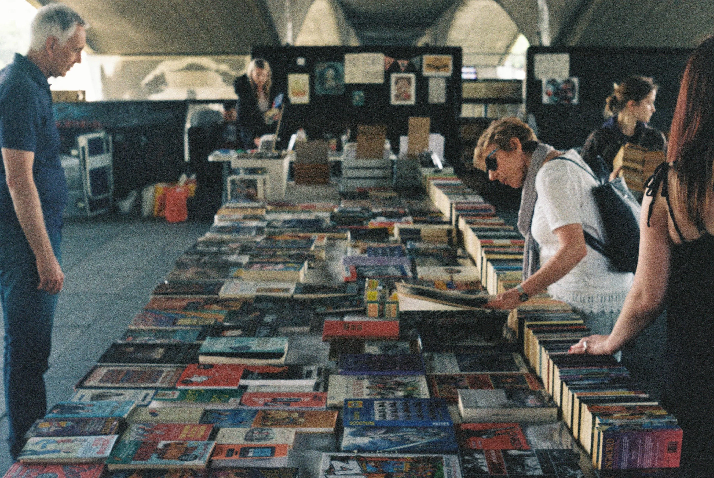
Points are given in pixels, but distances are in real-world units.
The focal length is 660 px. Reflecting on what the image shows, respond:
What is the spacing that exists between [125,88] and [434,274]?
13.1 metres

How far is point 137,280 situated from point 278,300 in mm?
3533

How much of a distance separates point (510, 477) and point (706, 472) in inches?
17.6

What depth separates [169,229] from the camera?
7648mm

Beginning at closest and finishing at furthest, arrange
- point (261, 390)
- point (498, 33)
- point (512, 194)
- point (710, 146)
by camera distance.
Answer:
point (710, 146) < point (261, 390) < point (512, 194) < point (498, 33)

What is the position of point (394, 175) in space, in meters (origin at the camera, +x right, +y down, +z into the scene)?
(0.27, -0.46, 4.86)

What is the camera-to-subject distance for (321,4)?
57.8 ft

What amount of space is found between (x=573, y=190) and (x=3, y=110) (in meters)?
2.03

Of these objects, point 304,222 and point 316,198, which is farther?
point 316,198

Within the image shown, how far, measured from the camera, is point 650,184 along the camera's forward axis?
157 centimetres

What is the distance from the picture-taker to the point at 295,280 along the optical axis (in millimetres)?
2910

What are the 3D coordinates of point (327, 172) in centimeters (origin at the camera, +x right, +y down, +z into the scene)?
(-22, -49, 487)

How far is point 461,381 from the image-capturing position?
196cm

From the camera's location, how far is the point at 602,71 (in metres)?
8.38

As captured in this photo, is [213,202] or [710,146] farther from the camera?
[213,202]

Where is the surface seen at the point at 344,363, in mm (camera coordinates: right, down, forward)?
(-39, 390, 2076)

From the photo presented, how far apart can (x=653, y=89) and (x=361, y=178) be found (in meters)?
2.00

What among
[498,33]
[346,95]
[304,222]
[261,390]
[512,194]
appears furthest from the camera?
[498,33]

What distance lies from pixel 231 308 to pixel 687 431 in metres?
1.66

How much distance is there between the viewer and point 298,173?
4.88 meters

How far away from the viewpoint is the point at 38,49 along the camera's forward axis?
2471 millimetres

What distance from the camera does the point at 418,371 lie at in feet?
6.61

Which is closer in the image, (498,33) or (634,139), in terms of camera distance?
(634,139)
